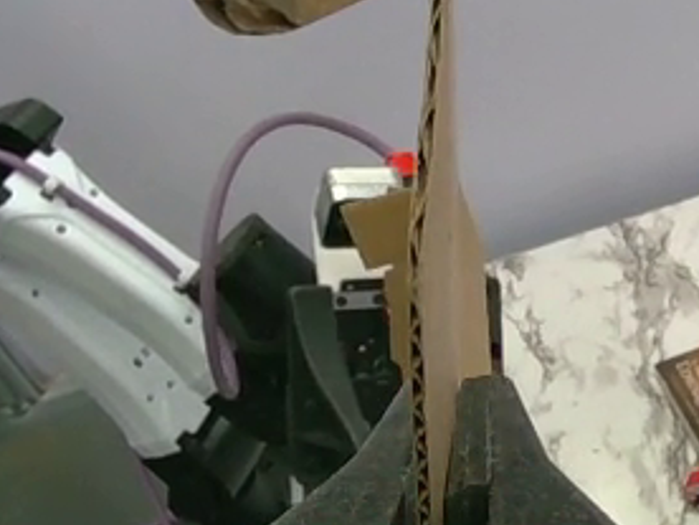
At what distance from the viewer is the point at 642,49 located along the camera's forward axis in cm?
93.0

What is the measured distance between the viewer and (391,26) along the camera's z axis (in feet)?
2.95

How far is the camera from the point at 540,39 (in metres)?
0.92

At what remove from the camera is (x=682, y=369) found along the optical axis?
0.81 metres

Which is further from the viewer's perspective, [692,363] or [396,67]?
[396,67]

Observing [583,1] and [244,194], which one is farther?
[244,194]

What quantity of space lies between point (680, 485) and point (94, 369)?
438 millimetres

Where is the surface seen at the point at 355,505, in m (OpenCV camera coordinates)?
(0.001, 0.022, 0.093)

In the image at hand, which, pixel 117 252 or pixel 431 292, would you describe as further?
pixel 117 252

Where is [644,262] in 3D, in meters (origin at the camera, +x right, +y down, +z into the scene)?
(0.287, 0.000, 0.942)

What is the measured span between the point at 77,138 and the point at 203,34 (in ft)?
0.51

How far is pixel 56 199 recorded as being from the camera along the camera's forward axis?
653 mm

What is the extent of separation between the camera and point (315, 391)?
0.50 meters

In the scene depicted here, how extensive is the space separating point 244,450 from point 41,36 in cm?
39.2

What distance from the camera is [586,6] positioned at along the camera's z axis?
90.1 cm

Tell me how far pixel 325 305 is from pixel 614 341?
44.9cm

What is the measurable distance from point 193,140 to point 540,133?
332 millimetres

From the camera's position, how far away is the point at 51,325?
0.69 metres

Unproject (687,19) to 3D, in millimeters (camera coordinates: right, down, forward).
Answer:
(321, -232, 915)

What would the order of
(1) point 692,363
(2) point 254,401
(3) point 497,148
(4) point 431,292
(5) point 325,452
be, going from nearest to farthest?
1. (4) point 431,292
2. (5) point 325,452
3. (2) point 254,401
4. (1) point 692,363
5. (3) point 497,148

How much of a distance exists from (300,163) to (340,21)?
15.6 cm

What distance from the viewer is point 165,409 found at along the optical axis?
73.2 cm

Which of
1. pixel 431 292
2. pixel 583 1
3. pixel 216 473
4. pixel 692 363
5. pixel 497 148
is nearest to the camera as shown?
pixel 431 292
